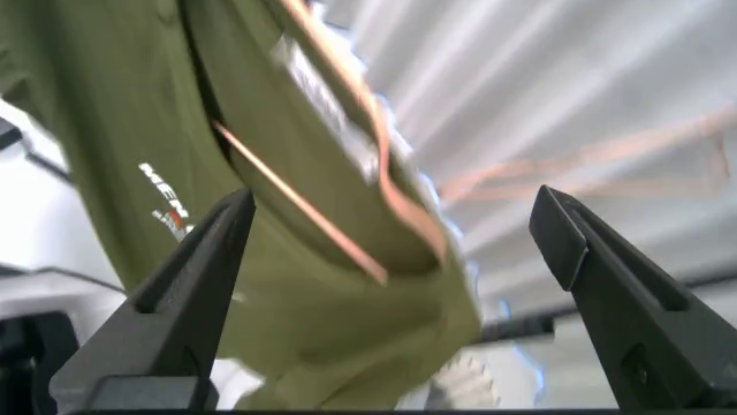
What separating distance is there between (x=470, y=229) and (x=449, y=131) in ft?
1.252

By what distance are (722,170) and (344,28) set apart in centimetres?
145.1

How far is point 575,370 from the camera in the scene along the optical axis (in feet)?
4.052

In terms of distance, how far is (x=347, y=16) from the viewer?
1643 mm

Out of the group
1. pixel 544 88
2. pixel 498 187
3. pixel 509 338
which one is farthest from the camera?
pixel 498 187

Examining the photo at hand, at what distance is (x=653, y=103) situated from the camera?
82.8 centimetres

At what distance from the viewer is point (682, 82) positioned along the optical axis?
77.6cm

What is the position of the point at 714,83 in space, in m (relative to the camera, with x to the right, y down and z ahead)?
(0.704, -0.249, 0.736)

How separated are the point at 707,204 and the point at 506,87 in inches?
22.72

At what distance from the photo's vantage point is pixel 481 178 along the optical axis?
128.9cm

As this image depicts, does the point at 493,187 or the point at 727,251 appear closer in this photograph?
the point at 727,251

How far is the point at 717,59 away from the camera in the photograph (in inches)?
28.43

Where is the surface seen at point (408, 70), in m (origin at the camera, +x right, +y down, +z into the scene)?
(0.174, -0.539, 1.465)

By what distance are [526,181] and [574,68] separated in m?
0.353

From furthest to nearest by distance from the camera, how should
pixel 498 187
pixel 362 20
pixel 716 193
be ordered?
pixel 362 20, pixel 498 187, pixel 716 193

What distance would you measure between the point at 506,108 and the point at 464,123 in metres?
0.159

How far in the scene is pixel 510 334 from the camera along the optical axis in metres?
0.583

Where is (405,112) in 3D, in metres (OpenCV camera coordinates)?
(0.171, -0.389, 1.523)

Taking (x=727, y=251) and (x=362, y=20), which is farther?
(x=362, y=20)

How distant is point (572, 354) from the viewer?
1211 mm

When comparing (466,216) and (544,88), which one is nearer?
(544,88)

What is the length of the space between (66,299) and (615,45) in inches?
51.97

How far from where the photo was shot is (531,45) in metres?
1.012
